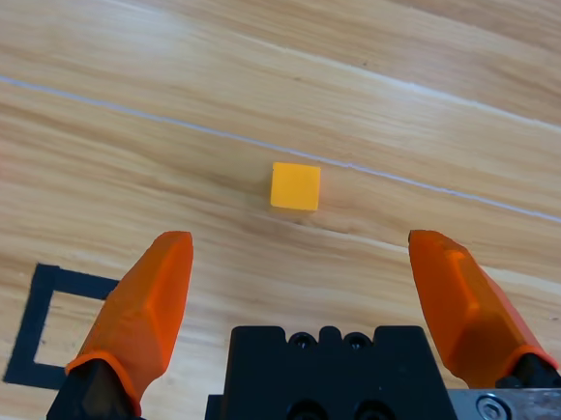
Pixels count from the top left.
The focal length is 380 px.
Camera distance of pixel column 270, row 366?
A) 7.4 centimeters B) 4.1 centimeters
A) 7.4 centimeters
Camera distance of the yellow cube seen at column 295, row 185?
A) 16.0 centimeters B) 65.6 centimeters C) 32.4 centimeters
C) 32.4 centimeters
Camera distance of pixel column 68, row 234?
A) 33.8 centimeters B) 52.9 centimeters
A) 33.8 centimeters
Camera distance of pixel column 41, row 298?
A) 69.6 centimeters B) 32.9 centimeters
B) 32.9 centimeters
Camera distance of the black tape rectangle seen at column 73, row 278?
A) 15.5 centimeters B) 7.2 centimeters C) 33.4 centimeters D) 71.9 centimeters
C) 33.4 centimeters
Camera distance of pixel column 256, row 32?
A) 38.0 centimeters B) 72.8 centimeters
A) 38.0 centimeters
